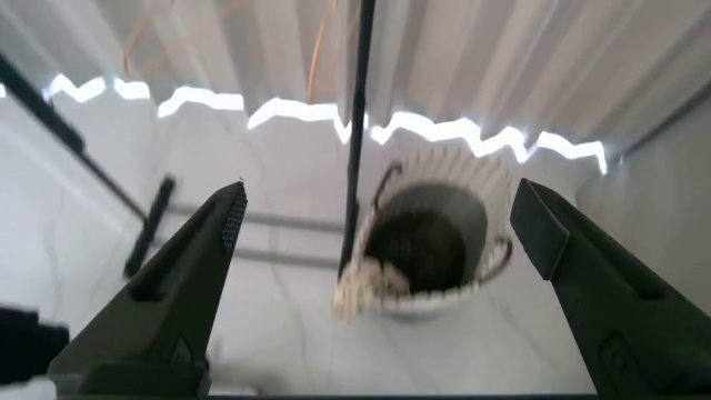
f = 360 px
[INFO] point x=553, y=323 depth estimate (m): 1.21
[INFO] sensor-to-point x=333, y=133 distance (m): 1.55
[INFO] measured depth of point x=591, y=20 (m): 1.07
